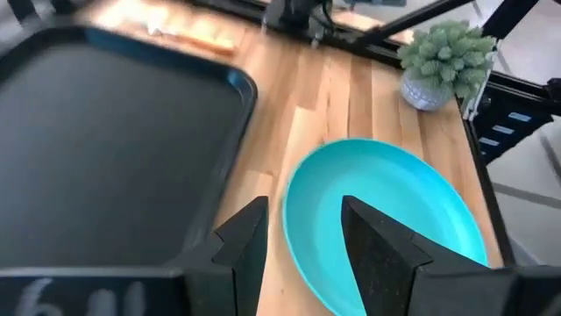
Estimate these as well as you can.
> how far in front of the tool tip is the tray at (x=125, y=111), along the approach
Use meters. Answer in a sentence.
The along-axis distance from the fingertips to the tray at (x=125, y=111) works out to 0.294 meters.
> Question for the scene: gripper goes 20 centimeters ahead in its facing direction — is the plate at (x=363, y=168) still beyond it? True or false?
True.
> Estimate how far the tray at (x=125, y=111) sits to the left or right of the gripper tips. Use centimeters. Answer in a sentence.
Laterally, the tray at (x=125, y=111) lies away from the gripper tips by 22.9 centimeters left.
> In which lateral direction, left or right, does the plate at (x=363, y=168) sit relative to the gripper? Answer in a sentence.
To bring the tool in line with the plate at (x=363, y=168), nudge it right.
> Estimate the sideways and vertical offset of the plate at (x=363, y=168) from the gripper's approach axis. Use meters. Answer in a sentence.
The alignment correction needed for the plate at (x=363, y=168) in the gripper frame is 0.106 meters right and 0.095 meters down.
